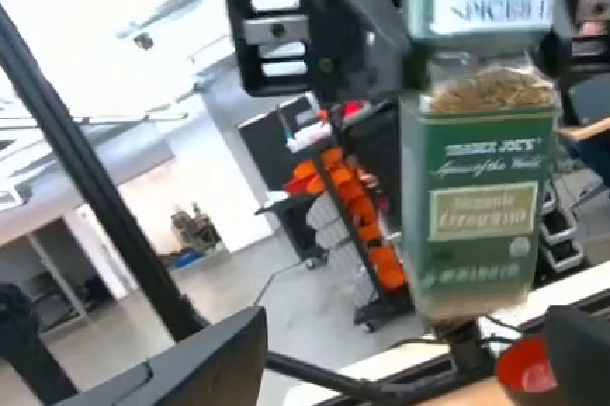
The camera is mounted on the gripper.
With respect to the fingertips, the green paper label seen at 479,214 shows up on the right side of the frame.
best vertical move in the frame to get away from the jar seen at 479,173: down
To avoid the jar seen at 479,173, the gripper should sidestep left.
